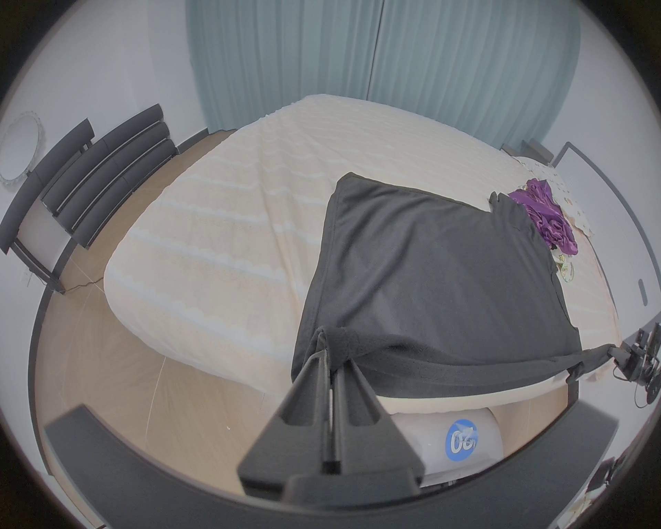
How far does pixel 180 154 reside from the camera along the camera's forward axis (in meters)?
1.361

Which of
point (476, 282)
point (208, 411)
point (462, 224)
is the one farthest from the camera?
point (208, 411)

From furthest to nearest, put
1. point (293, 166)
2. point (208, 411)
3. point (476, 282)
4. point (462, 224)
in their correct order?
1. point (208, 411)
2. point (293, 166)
3. point (462, 224)
4. point (476, 282)

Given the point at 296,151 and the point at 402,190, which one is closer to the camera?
the point at 402,190

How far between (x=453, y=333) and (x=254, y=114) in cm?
216.6

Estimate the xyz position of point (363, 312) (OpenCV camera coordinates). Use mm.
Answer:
(37, 52, 188)

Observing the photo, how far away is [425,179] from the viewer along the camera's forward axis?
363 mm

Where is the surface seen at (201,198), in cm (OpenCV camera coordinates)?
(-22.8, -11.8, 26.6)

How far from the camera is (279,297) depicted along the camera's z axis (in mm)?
192

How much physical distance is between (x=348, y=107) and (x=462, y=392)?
1083 millimetres

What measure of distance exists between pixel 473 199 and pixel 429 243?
0.264m

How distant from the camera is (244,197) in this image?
0.277 m

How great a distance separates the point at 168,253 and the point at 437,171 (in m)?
0.600

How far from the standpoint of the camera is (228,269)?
20.3 centimetres

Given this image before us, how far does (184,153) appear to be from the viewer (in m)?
1.354

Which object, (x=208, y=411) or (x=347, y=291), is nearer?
(x=347, y=291)

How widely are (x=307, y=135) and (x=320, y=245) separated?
399 mm

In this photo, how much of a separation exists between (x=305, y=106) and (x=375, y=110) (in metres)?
0.359

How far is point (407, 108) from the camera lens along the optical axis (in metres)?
1.062

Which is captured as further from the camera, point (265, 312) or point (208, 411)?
point (208, 411)

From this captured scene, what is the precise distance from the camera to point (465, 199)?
347 mm

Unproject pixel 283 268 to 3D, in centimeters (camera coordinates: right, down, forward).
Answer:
(-5.5, 0.4, 21.1)

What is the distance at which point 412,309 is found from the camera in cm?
19.4
